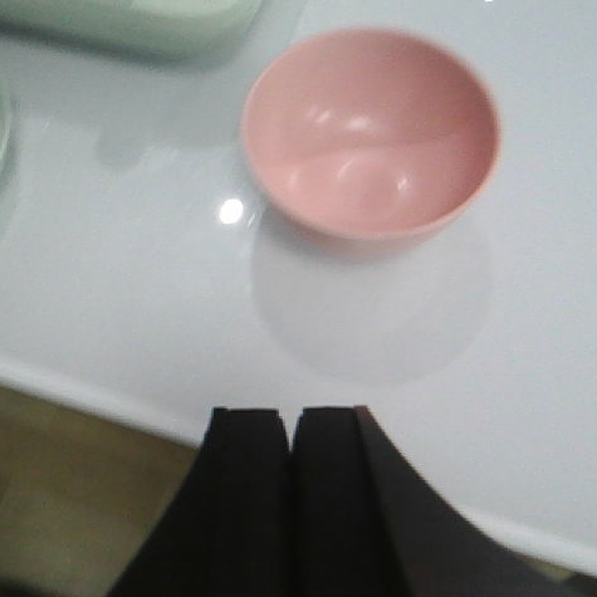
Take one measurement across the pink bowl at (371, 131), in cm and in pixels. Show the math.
Actual span: about 13.2 cm
Edge pixels: (241, 134), (498, 134)
Span in the image = 498 - 241 = 257 px
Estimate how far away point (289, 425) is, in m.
0.31
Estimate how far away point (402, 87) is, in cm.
37.3
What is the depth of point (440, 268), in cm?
35.6
